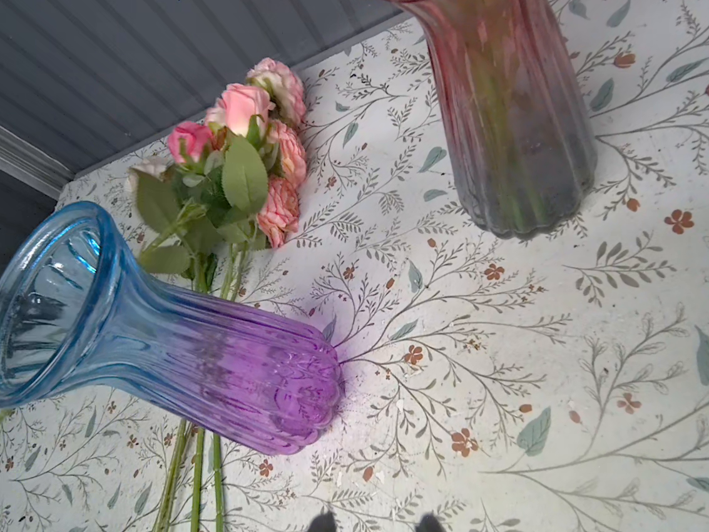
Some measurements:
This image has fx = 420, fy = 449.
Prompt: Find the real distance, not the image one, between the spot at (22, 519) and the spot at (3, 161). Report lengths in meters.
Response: ~0.584 meters

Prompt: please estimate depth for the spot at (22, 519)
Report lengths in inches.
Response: Estimated at 19.8 inches.

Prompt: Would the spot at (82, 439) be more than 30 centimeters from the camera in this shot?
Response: Yes.

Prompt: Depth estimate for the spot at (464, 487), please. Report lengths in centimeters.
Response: 28.1 centimeters or so.

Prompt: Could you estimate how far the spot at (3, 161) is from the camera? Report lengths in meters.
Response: Close to 0.791 meters.

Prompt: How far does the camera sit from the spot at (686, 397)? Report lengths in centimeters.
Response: Around 24.0 centimeters.

